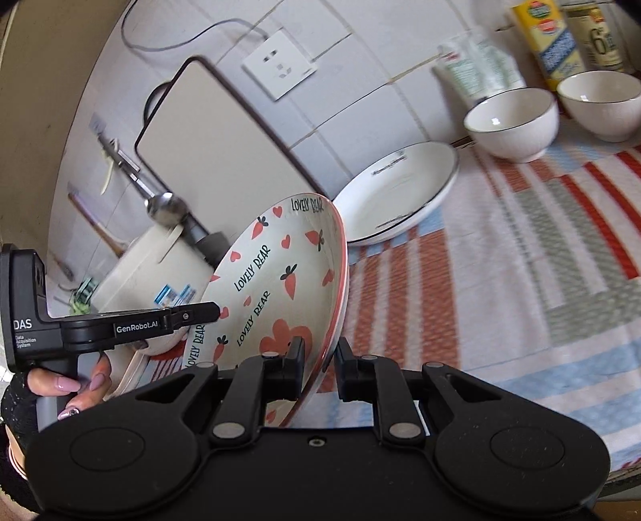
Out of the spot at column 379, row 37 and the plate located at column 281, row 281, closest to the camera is the plate located at column 281, row 281.
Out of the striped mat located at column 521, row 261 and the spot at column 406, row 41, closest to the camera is the striped mat located at column 521, row 261.
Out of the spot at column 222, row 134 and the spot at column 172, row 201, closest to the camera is the spot at column 222, row 134.
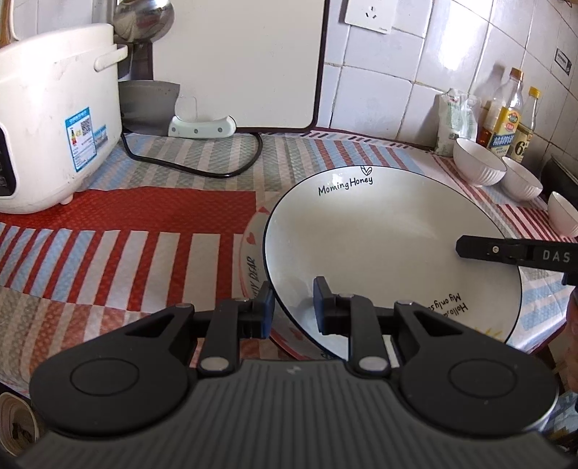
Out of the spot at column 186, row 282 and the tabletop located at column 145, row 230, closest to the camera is the spot at column 186, row 282.
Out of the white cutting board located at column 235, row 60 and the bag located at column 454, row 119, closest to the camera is the white cutting board.
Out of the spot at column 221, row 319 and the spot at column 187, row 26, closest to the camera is the spot at column 221, row 319.
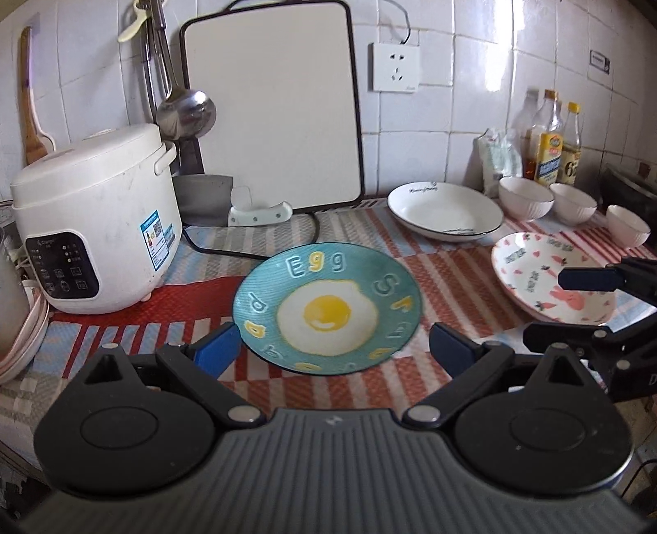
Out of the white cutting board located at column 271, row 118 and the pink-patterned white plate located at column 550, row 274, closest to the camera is the pink-patterned white plate.
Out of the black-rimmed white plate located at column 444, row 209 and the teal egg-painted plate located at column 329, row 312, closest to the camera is the teal egg-painted plate.
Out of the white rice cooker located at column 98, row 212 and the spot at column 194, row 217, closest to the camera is the white rice cooker located at column 98, row 212.
